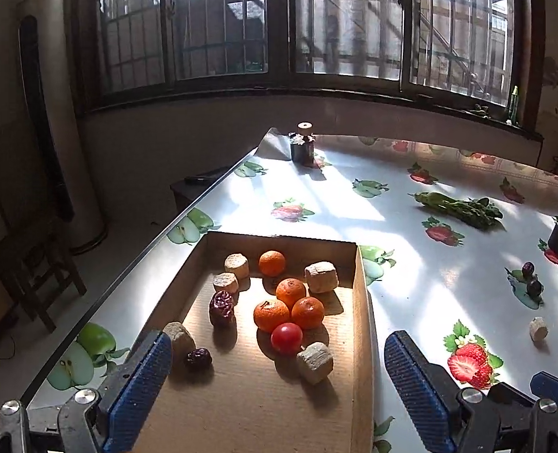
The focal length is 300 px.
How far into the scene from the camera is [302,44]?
1.30m

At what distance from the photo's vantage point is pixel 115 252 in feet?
5.56

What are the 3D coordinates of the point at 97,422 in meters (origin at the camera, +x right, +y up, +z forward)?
(-0.050, -0.052, 0.057)

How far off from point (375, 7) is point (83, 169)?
1922 mm

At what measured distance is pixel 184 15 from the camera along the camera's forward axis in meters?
1.33

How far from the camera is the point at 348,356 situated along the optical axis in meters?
0.26

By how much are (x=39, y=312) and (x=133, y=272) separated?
1.25m

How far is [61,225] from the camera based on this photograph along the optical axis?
5.107ft

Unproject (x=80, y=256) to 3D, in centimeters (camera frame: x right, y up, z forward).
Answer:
(-132.8, -17.1, 166.6)

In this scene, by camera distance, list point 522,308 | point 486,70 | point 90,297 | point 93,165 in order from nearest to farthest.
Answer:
point 522,308 < point 486,70 < point 90,297 < point 93,165

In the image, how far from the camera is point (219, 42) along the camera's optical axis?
4.708ft

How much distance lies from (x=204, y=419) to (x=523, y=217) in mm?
717

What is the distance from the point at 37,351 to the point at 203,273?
1351 millimetres

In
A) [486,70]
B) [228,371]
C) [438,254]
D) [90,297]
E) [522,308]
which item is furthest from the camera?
[90,297]

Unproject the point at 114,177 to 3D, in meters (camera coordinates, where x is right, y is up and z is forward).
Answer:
(-1.102, 0.349, 1.775)

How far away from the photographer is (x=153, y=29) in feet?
4.69

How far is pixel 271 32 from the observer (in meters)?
1.28

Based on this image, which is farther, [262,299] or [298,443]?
[262,299]

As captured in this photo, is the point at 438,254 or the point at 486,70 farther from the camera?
the point at 486,70

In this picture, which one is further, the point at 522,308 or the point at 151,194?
the point at 151,194

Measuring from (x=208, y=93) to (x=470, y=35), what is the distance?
1365 mm

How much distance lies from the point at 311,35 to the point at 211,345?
1477mm

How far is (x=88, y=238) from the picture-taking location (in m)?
1.71
